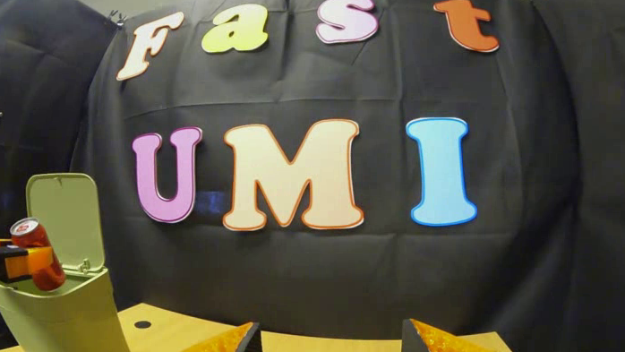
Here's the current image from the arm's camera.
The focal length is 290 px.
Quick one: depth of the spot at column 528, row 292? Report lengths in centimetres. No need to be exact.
57
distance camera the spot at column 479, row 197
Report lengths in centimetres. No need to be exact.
63
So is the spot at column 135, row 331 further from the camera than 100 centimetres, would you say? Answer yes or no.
No.
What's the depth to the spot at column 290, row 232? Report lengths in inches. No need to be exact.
28
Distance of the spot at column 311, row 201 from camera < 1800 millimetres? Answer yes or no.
Yes.
